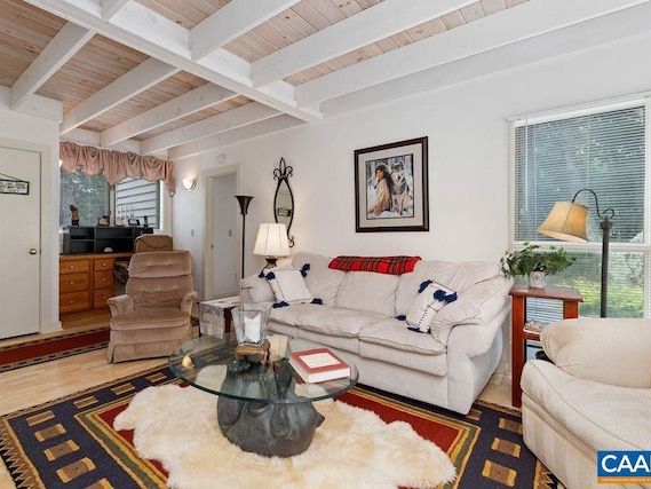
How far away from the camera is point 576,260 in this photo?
104 inches

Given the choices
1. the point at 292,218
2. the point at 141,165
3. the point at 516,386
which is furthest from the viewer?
the point at 141,165

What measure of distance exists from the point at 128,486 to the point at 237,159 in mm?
3995

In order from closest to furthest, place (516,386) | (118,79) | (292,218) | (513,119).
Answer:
(516,386) → (513,119) → (118,79) → (292,218)

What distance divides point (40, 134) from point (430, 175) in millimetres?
4234

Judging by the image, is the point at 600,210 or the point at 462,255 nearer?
the point at 600,210

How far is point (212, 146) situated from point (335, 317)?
3566 millimetres

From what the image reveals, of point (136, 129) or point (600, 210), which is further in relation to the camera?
point (136, 129)

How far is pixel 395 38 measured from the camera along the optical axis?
105 inches

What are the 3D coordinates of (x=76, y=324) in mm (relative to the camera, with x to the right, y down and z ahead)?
(-3087, 990, 4326)

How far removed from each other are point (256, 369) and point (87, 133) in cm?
471

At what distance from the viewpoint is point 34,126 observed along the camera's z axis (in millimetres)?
3873

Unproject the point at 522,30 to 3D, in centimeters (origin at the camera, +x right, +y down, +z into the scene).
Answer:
(124, -136, 234)

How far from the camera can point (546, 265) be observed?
8.07ft

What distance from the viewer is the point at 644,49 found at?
239 centimetres

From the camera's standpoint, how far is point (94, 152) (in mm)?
4905

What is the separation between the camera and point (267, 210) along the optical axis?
4.52 m

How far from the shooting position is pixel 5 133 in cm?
367

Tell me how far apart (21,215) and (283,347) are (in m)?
3.54

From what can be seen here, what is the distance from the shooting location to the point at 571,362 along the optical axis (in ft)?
6.03

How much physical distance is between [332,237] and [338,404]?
1969 millimetres

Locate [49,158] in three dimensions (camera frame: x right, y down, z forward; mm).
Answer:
(-3149, -980, 3979)
